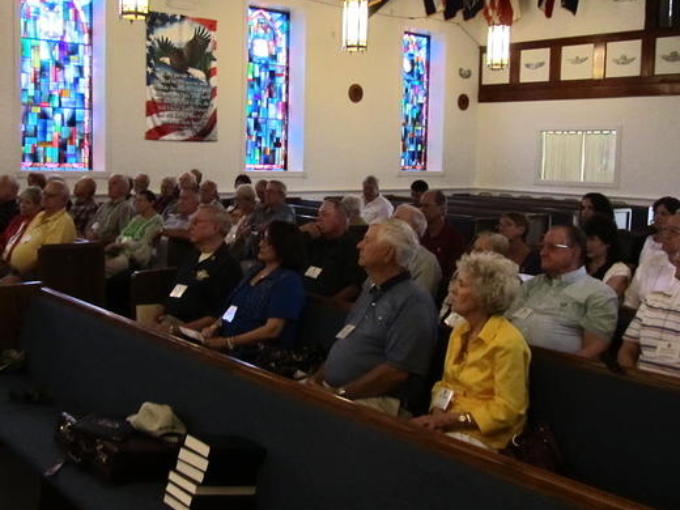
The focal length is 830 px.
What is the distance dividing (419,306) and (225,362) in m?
0.73

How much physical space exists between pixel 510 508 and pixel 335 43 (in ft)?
33.8

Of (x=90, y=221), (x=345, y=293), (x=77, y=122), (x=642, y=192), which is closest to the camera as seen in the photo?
(x=345, y=293)

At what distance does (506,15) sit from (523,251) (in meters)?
7.26

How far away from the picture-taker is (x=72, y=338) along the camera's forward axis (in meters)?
3.43

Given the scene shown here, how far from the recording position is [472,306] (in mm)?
2625

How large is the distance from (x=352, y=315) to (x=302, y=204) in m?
6.36

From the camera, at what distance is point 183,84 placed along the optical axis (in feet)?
32.3

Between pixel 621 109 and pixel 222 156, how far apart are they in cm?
555

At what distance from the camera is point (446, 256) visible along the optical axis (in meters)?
5.19

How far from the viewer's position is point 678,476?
2234mm

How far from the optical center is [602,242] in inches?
174

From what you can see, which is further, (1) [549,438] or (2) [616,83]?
(2) [616,83]

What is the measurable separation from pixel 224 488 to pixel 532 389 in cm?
103

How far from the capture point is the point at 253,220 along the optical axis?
6362 millimetres

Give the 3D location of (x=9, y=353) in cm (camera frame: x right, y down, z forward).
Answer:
(-151, 45, 376)

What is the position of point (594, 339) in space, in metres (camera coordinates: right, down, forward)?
(0.94, 0.31, 3.09)

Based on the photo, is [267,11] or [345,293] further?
[267,11]

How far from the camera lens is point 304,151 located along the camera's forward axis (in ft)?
36.7

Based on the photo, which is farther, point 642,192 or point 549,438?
point 642,192

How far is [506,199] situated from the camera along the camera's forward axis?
10.6 metres

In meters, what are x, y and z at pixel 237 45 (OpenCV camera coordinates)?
(-1.28, -2.62, 10.27)

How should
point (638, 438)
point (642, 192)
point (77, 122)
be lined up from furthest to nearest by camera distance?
point (642, 192), point (77, 122), point (638, 438)
